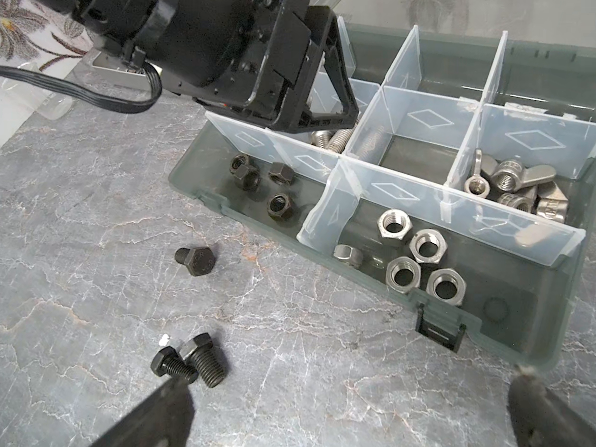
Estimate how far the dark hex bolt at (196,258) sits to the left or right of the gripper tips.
Left: 12.7 centimeters
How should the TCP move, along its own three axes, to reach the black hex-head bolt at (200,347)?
Left: 10.8 centimeters / down: 9.9 centimeters / forward: 10.7 centimeters
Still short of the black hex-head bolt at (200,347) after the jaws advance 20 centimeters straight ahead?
No
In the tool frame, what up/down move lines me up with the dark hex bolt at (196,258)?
Down: 6.5 centimeters
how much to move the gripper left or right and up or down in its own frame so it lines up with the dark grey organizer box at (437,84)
Right: 8.2 centimeters / up: 5.5 centimeters
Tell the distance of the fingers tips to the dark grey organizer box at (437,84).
~27.1 centimeters
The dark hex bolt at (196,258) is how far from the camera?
~27.1 centimeters
